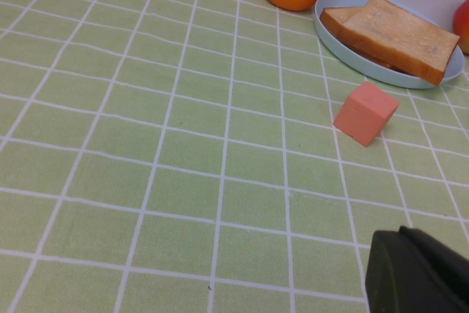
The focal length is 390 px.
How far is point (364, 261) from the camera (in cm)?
24.6
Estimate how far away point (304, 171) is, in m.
0.289
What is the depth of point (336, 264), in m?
0.238
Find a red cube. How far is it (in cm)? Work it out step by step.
Pixel: (366, 113)
Edge pixels: (350, 136), (380, 90)
Size in the image = sqrt((380 - 350)^2 + (136 - 90)^2) = 55 px
Actual size ≈ 4.5 cm
Distance from the camera = focal length * actual size / size in the image = 390 * 4.5 / 55 = 31.9 cm
